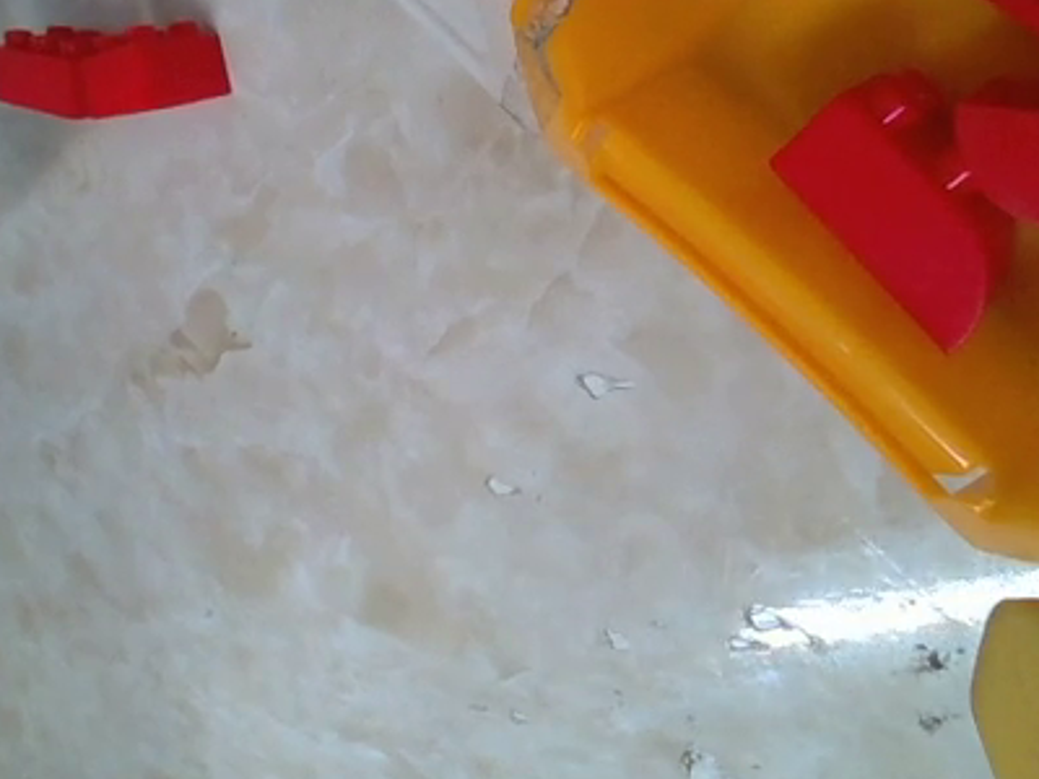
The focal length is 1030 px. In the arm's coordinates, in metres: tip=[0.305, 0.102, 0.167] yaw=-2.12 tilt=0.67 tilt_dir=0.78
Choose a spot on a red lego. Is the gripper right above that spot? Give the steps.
Red lego: at (107, 68)
Spot straight below the gripper: (879, 299)
Gap right in the image ≈ -0.230 m
Gap up in the image ≈ 0.027 m
Image right, in the arm's axes = (cos(yaw), sin(yaw)) = (cos(-2.12), sin(-2.12)) = (-0.522, -0.853)
Image up, in the arm's axes = (-sin(yaw), cos(yaw)) = (0.853, -0.522)
Move = gap right × image right + gap up × image up = -0.230 × (-0.522, -0.853) + 0.027 × (0.853, -0.522) = (0.143, 0.182) m
Target = tip + move = (0.305, 0.102) + (0.143, 0.182) = (0.448, 0.284) m
Distance to move = √(0.143² + 0.182²) = 0.231 m
Lined up (within 0.02 m)? 0.231 ≥ 0.02, so no
